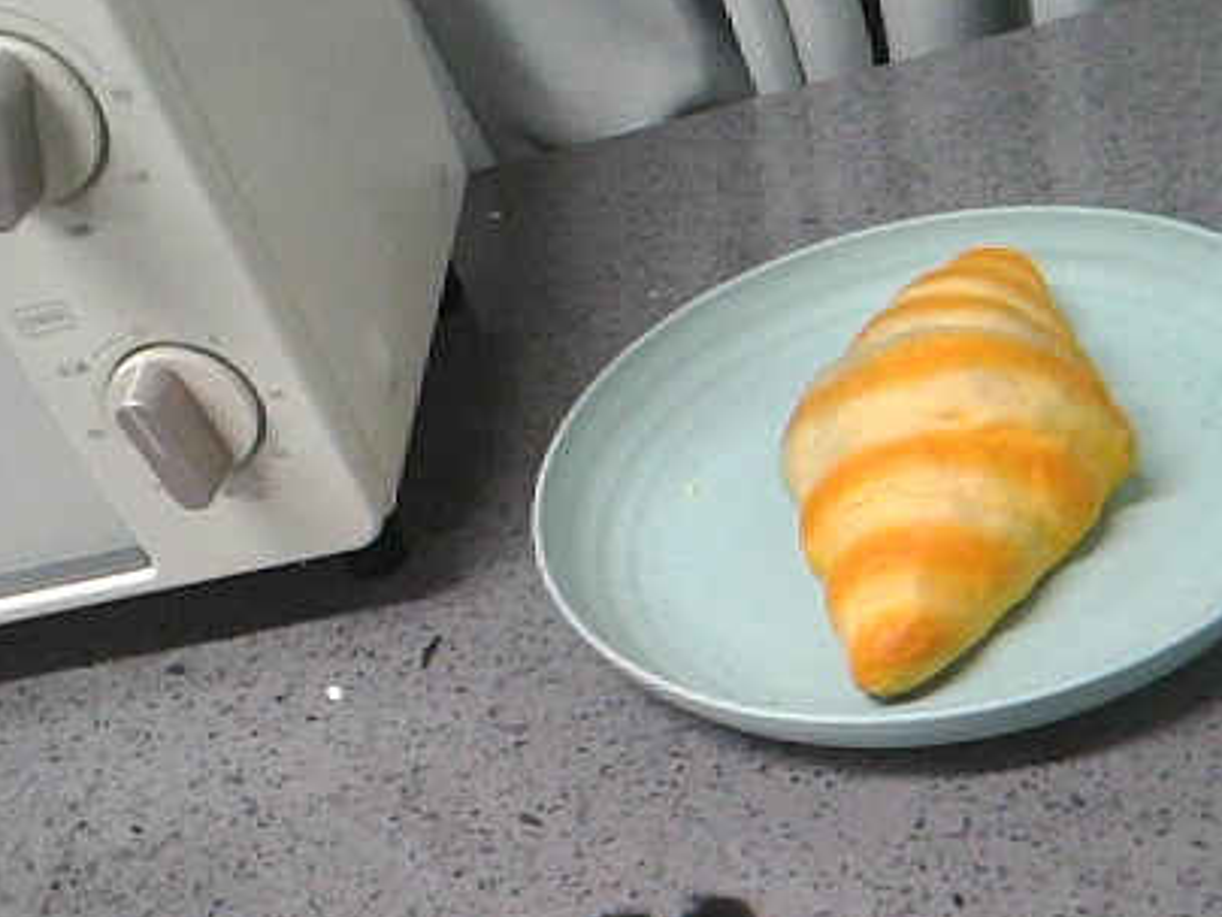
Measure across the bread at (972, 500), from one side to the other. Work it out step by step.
Real size: about 7.4 cm
Edge pixels: (838, 361), (1046, 577)
Apparent size = sqrt((1046 - 838)^2 + (577 - 361)^2) = 300 px
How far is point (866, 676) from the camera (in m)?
0.326
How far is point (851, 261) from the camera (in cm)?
45.0
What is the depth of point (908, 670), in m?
0.324
